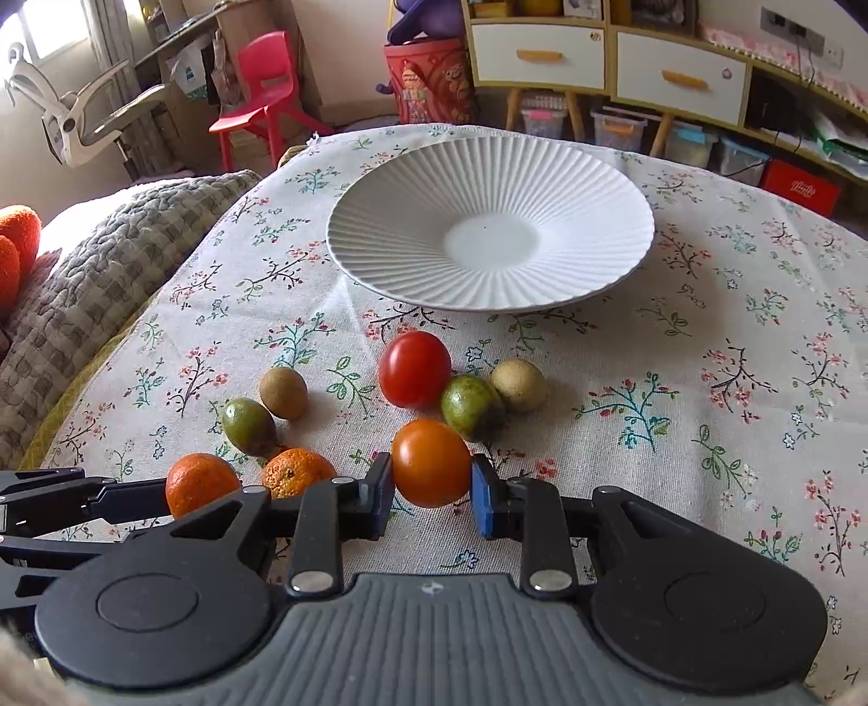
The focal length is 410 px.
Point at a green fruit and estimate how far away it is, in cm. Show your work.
Location: (471, 406)
Edges: (446, 386), (497, 427)
Size in pixels = √((497 - 446)² + (427 - 386)²) = 65 px
Physical size ≈ 3.0 cm
Depth = focal length · physical size / size in pixels = 410 · 3.0 / 65 = 18.9 cm
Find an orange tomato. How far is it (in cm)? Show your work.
Location: (432, 462)
Edges: (431, 418), (431, 508)
Size in pixels = 508 - 418 = 90 px
Physical size ≈ 3.2 cm
Depth = focal length · physical size / size in pixels = 410 · 3.2 / 90 = 14.6 cm
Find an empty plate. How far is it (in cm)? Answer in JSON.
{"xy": [380, 228], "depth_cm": 25.8}
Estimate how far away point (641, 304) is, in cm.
21.9
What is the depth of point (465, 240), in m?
0.269
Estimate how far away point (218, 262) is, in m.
0.310
